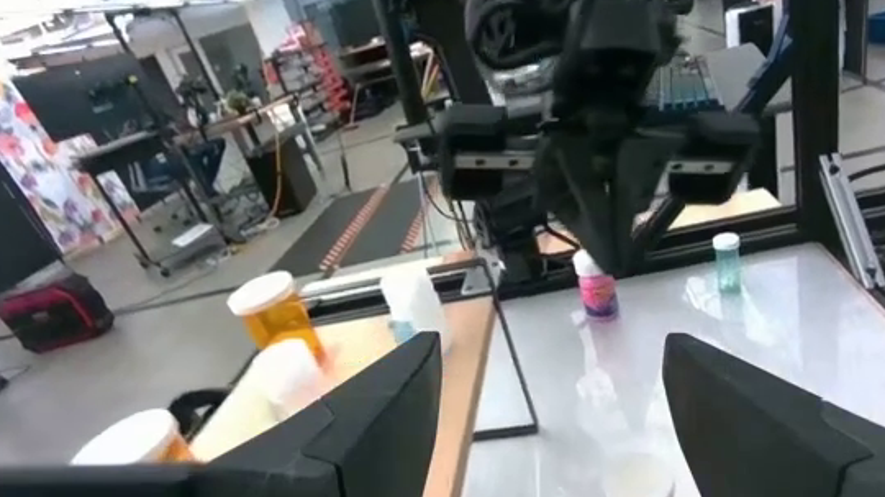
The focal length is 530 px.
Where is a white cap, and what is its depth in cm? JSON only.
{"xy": [269, 287], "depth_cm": 37.4}
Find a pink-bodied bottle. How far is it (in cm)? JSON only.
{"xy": [602, 292], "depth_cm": 58.3}
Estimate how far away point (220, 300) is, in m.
3.059
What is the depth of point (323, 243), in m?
3.403
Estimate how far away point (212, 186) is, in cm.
389.3
